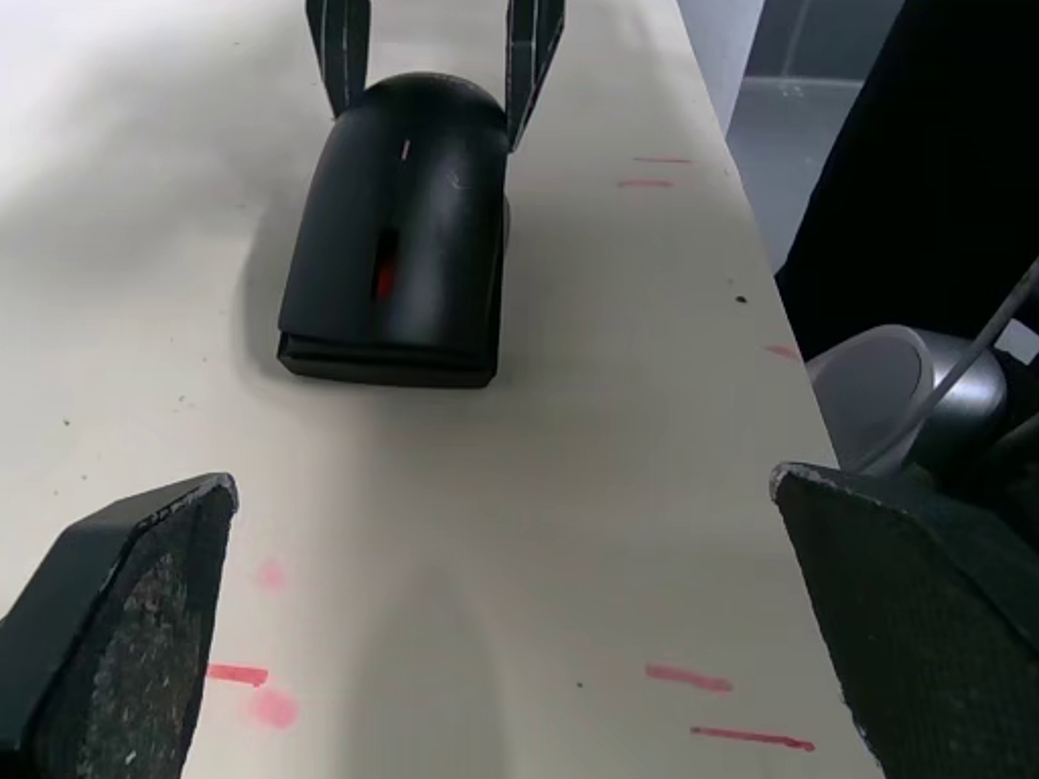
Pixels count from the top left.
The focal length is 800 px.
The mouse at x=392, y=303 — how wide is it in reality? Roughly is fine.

6 centimetres

